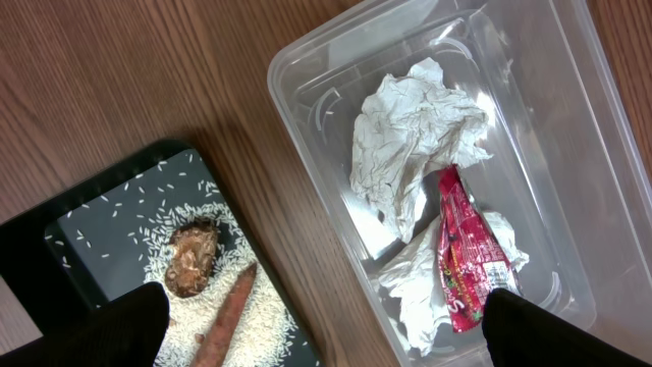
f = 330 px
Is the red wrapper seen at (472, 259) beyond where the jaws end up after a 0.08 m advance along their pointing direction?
Yes.

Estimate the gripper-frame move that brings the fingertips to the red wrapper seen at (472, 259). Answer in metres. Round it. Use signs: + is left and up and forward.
-0.12, -0.10, 0.15

